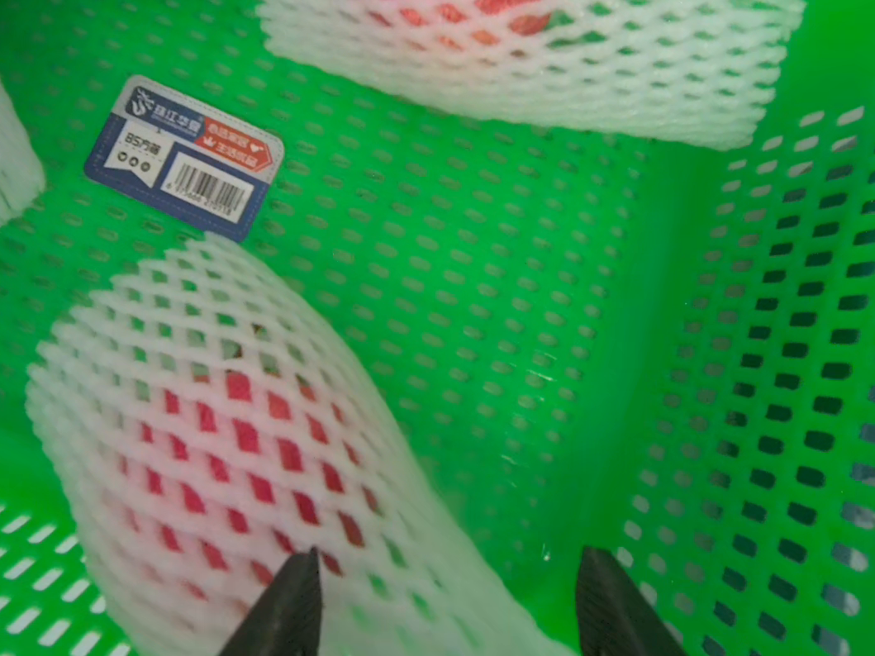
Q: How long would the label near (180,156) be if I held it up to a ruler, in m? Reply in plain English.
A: At its longest, the label near (180,156) measures roughly 0.054m.
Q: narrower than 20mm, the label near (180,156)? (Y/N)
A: N
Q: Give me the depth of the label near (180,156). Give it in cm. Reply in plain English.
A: In camera coordinates, the label near (180,156) has a depth of 17.4cm.
